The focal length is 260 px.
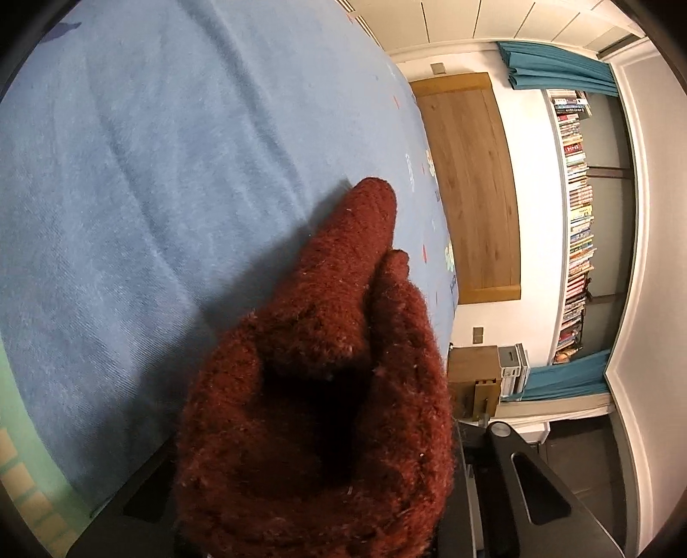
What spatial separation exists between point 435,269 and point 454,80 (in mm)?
1290

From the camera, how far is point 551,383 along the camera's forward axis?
1716mm

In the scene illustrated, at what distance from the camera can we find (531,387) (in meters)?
1.803

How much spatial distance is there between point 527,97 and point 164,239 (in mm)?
1957

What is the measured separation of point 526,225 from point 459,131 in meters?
0.757

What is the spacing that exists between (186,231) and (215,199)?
2.7 cm

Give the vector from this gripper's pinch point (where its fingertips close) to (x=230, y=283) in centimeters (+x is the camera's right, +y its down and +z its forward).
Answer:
(-6.1, -3.7, 0.5)

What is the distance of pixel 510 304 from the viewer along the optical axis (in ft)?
5.713

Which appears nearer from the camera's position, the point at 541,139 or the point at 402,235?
the point at 402,235

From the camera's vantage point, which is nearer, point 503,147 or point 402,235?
point 402,235

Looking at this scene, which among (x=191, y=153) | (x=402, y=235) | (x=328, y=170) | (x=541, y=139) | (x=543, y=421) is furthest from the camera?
(x=543, y=421)

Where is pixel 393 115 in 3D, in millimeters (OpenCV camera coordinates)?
(125, -429, 553)

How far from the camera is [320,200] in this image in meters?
0.221

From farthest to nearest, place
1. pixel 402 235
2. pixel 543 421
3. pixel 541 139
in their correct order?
1. pixel 543 421
2. pixel 541 139
3. pixel 402 235

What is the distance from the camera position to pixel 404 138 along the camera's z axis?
24.92 inches

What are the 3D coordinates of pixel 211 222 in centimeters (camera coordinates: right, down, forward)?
(-7.1, -3.4, 12.6)

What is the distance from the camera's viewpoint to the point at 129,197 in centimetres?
8.5

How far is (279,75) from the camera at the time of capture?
0.174 m

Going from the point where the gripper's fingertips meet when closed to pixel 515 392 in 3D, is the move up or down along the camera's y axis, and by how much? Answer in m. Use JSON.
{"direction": "down", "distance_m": 0.847}

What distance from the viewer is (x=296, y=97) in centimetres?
19.6

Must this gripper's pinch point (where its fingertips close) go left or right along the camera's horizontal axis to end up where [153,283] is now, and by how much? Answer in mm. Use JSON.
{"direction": "left", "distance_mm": 84}

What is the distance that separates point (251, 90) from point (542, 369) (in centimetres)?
258.4

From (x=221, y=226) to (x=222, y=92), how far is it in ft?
0.309

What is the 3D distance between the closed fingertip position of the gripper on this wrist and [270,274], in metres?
0.071

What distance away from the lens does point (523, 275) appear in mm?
1602

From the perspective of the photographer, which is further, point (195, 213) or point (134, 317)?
point (195, 213)

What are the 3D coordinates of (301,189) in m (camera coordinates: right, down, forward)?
(-0.034, -0.077, 0.199)
